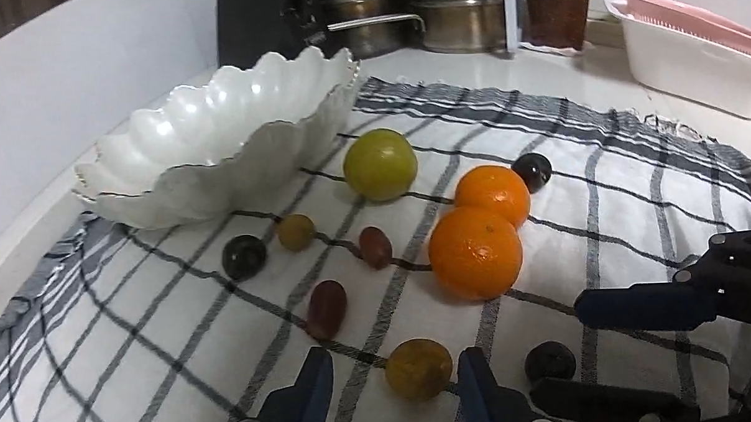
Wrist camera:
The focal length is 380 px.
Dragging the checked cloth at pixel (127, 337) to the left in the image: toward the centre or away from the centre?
away from the centre

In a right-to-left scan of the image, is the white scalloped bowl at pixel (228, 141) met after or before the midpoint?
after

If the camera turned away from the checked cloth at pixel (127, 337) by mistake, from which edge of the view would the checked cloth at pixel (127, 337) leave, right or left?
left

